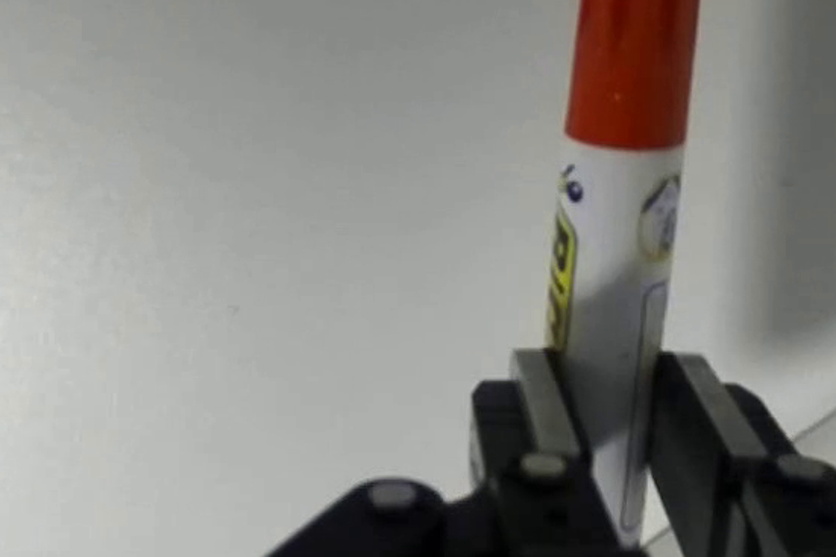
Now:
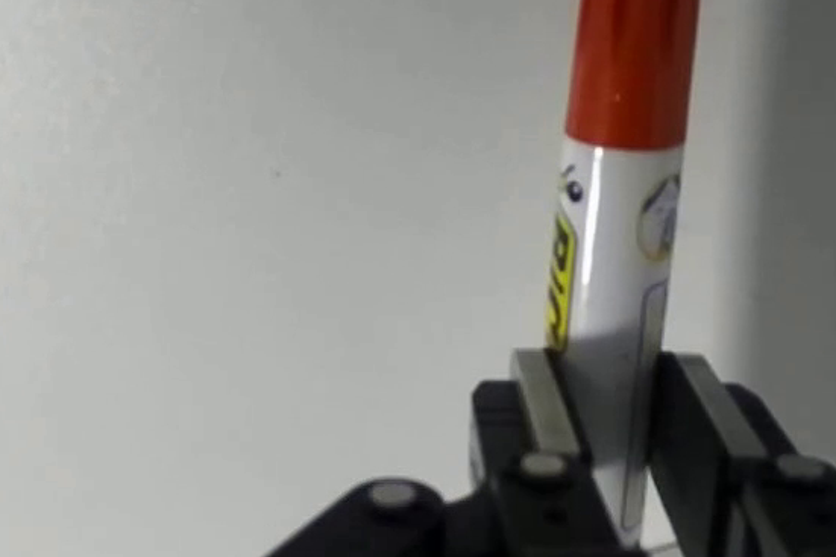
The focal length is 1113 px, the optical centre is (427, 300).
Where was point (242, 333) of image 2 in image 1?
[266, 450]
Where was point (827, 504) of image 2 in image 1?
on the gripper
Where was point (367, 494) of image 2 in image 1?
on the gripper
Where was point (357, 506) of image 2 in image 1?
on the gripper
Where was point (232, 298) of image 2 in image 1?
[246, 424]
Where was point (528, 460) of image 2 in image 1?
on the gripper
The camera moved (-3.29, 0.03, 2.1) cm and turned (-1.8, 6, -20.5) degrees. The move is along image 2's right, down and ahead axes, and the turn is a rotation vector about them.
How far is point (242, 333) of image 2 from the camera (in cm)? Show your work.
Match in image 1: (266, 450)
Lens distortion: small
Without the rotation = (266, 450) rotated by (1.8, -6, 20.5) degrees = (110, 330)
Disparity in x = 110 - 242 = -132 px
Pixels from centre = 110 - 427 = -317 px
Depth = (focal length * move right - pixels from centre * move ahead) / disparity = (1113 * (-3.29) - (-317) * 2.1) / (-132) = (-3661.77 - (-665.7)) / (-132) = -2996.07 / (-132) = 22.7 cm
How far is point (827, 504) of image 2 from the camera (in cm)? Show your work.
Match in image 1: it moves with the camera, so can't triangulate
Depth: about 12.6 cm
